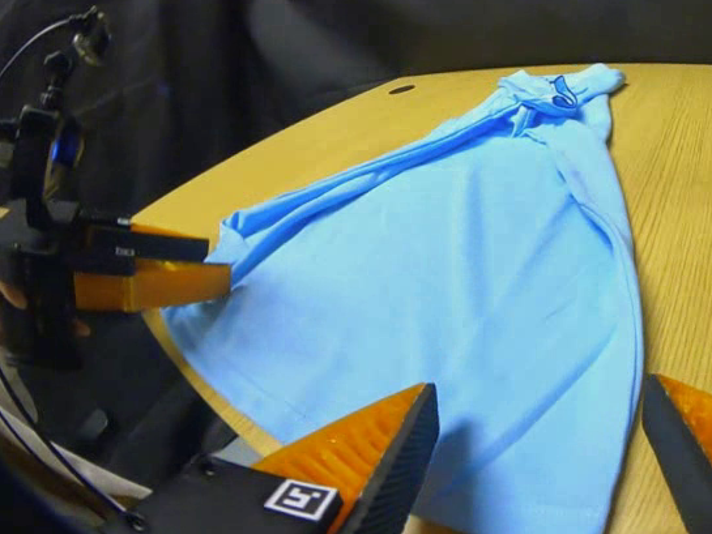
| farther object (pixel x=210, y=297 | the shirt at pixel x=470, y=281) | pixel x=210, y=297 |
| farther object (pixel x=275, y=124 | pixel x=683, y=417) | pixel x=275, y=124 |
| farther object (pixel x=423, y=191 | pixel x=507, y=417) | pixel x=423, y=191 |
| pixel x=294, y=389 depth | 0.207 m |
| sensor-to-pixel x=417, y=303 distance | 0.224 m |
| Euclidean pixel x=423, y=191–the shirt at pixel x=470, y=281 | 0.134 m |
